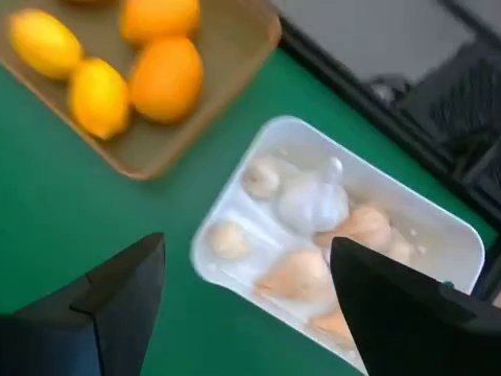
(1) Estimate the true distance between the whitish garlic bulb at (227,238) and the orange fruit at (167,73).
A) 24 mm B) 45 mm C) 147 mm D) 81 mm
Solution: C) 147 mm
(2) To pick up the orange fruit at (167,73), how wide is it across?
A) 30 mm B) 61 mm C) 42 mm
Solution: B) 61 mm
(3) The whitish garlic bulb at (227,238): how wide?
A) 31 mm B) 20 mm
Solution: A) 31 mm
